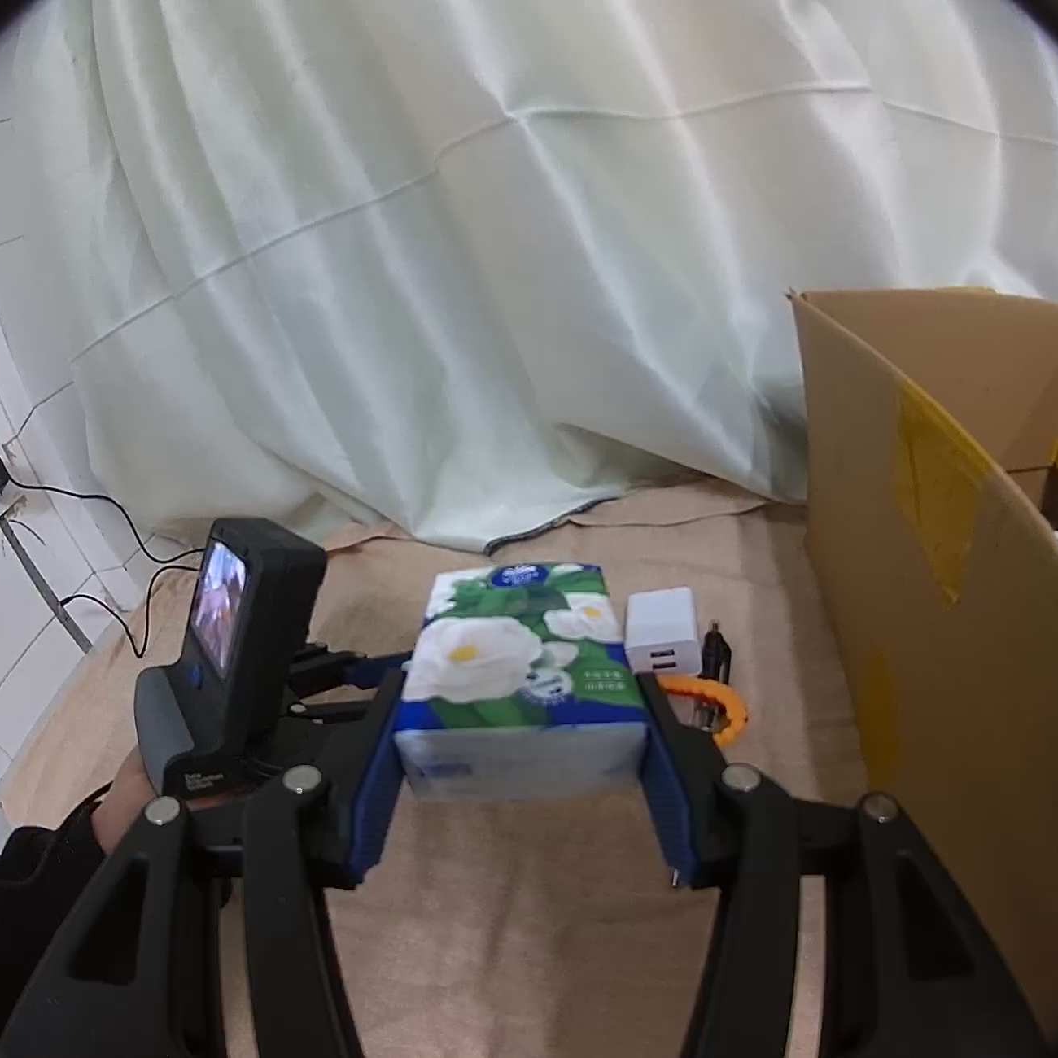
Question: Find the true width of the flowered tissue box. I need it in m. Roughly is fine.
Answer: 0.05

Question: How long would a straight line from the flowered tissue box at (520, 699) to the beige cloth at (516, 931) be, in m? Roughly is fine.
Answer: 0.14

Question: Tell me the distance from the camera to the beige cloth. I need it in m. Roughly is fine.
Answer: 0.17

